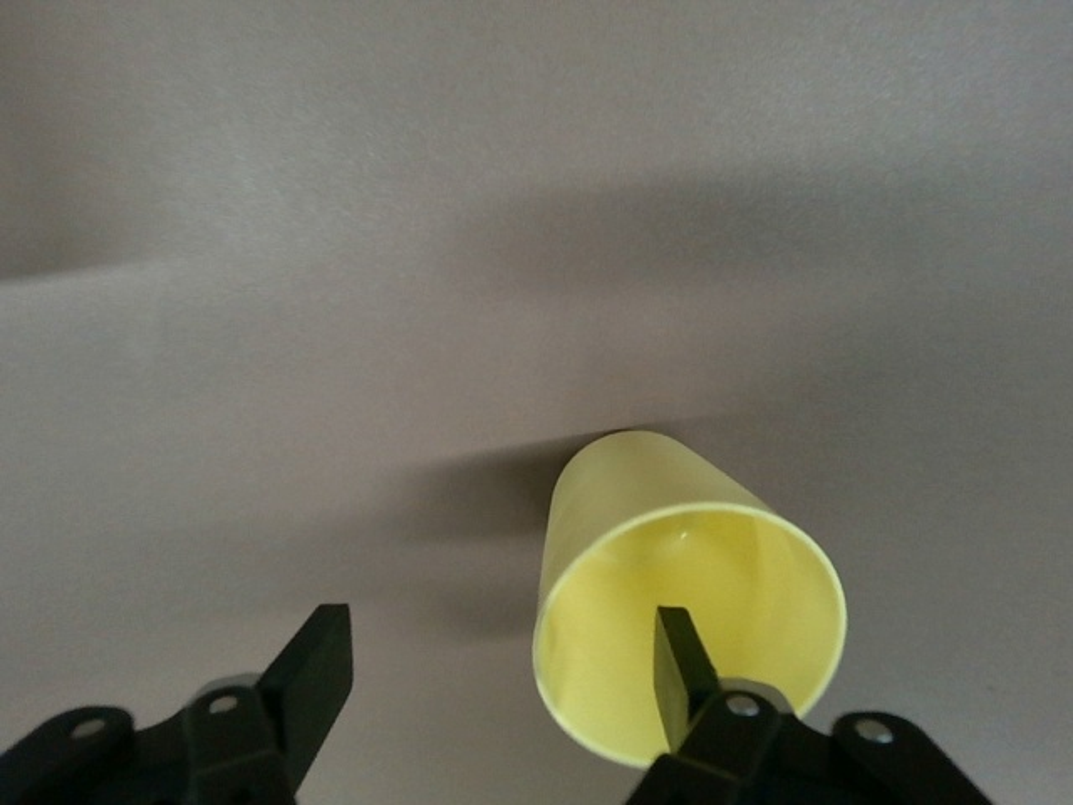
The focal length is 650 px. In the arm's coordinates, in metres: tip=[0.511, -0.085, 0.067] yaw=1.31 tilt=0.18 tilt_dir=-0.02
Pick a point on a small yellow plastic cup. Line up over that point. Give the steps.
Small yellow plastic cup: at (658, 544)
Where the gripper would land: (504, 530)
Error right in the picture ~ 0.056 m
Error up in the picture ~ -0.006 m
Picture right, in the arm's axes = (cos(yaw), sin(yaw)) = (cos(1.31), sin(1.31)) = (0.258, 0.966)
Picture up, in the arm's axes = (-sin(yaw), cos(yaw)) = (-0.966, 0.258)
Move = error right * picture right + error up * picture up = 0.056 * (0.258, 0.966) + (-0.006) * (-0.966, 0.258) = (0.020, 0.053) m
Goal = tip + move = (0.511, -0.085) + (0.020, 0.053) = (0.531, -0.032) m
Length of the move = sqrt(0.020**2 + 0.053**2) = 0.057 m
Lined up already (within 0.02 m)? 0.057 >= 0.02, so no
